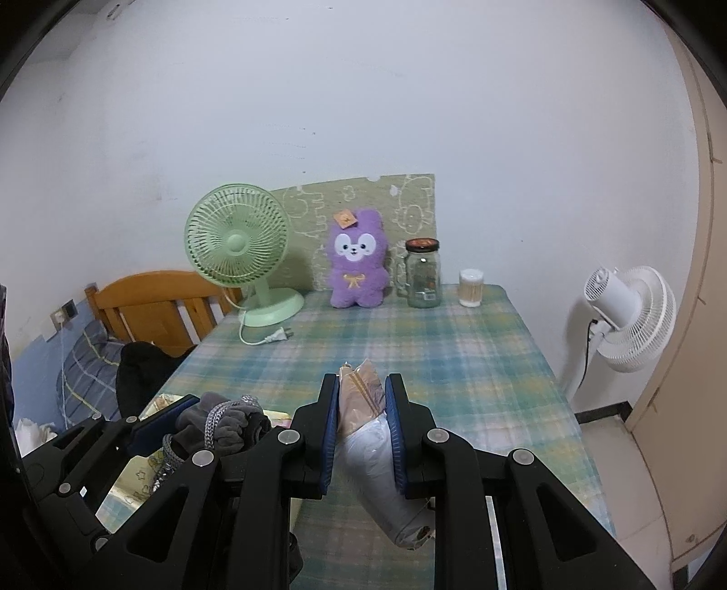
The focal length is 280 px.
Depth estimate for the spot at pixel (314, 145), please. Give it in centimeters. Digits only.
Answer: 55.9
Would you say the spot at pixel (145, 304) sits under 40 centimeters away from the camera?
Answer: No.
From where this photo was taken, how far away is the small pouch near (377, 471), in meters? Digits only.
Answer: 0.086
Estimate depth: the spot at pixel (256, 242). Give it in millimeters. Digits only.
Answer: 494
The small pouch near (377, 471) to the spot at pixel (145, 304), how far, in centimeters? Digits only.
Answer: 110.4
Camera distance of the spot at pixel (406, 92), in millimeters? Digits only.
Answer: 474
